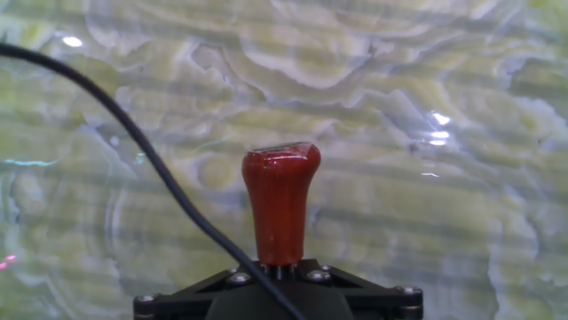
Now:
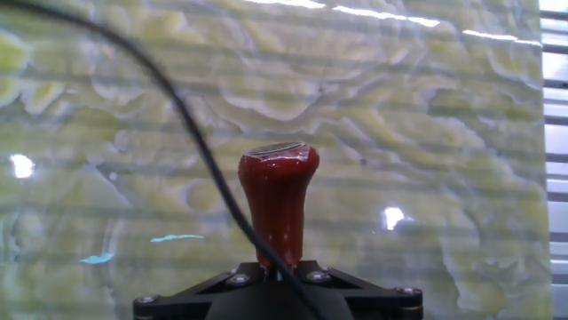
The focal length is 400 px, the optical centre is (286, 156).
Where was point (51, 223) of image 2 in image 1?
[50, 187]
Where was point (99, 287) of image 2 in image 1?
[103, 258]
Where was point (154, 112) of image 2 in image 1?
[161, 66]
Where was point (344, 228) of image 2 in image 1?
[376, 223]
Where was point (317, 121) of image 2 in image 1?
[360, 92]
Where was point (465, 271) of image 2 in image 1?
[512, 285]
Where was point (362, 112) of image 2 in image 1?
[421, 83]
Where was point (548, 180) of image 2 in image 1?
out of view
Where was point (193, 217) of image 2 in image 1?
[203, 195]
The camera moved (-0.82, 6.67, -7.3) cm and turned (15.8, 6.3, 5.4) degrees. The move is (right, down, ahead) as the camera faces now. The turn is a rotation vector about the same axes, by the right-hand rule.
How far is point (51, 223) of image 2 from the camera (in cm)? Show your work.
In image 1: (50, 187)
Lens distortion: small
Corrected for the turn = (50, 187) rotated by (-15.8, -6.3, -5.4) degrees = (-24, 340)
Disparity in y = 340 - 223 = 117 px
Pixels from centre = 340 - 156 = 184 px
Depth = (focal length * move down - pixels from centre * move ahead) / disparity = (400 * 6.67 - 184 * (-7.3)) / 117 = (2668 - (-1343.2)) / 117 = 4011.2 / 117 = 34.3 cm
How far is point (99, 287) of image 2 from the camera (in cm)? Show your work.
In image 1: (103, 258)
Lens distortion: small
Corrected for the turn = (103, 258) rotated by (-15.8, -6.3, -5.4) degrees = (36, 423)
Disparity in y = 423 - 287 = 136 px
Pixels from centre = 423 - 156 = 267 px
Depth = (focal length * move down - pixels from centre * move ahead) / disparity = (400 * 6.67 - 267 * (-7.3)) / 136 = (2668 - (-1949.1)) / 136 = 4617.1 / 136 = 33.9 cm
